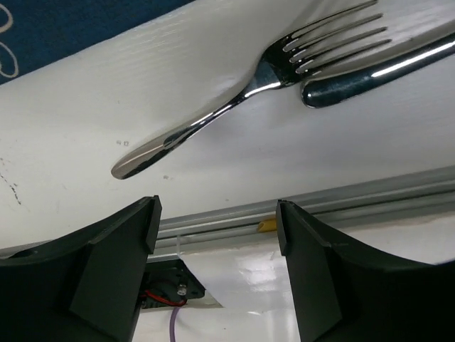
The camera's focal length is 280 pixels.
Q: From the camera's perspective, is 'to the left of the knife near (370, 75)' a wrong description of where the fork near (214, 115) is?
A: no
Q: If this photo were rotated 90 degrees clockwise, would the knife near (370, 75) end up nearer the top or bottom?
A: bottom
